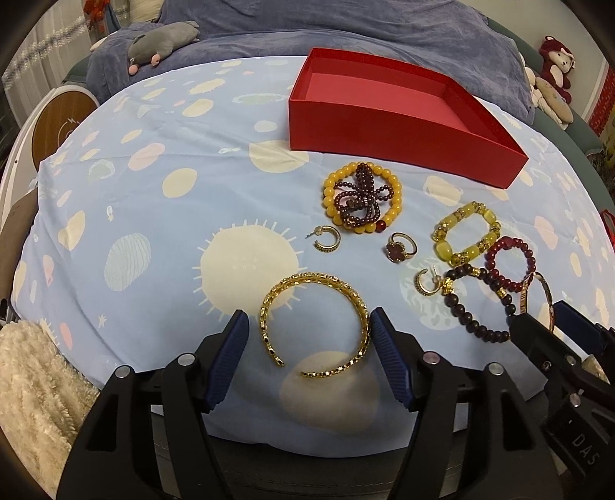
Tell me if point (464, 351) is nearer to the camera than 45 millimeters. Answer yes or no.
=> no
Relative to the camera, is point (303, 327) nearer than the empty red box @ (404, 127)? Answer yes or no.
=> yes
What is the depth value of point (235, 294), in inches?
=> about 5.1 inches
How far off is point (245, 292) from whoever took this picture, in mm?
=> about 129 millimeters
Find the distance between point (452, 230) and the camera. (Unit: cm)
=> about 15.7 centimeters
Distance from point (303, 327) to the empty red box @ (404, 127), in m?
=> about 0.163 meters
